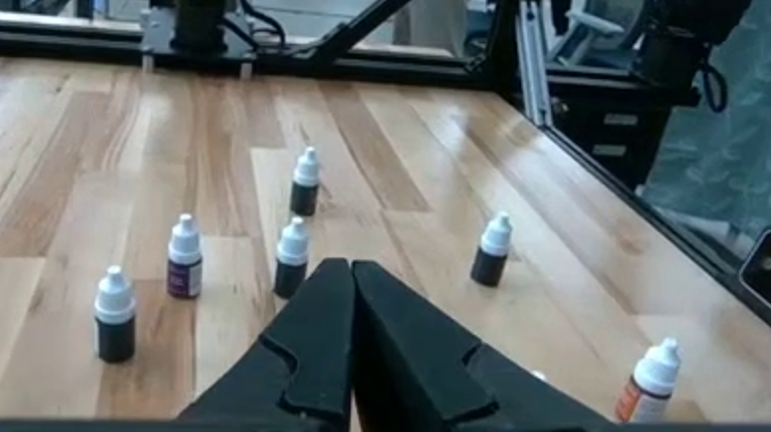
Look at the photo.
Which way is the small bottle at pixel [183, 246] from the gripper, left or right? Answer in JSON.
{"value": "left"}
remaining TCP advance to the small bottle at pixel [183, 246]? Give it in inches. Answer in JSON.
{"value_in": 8.7}
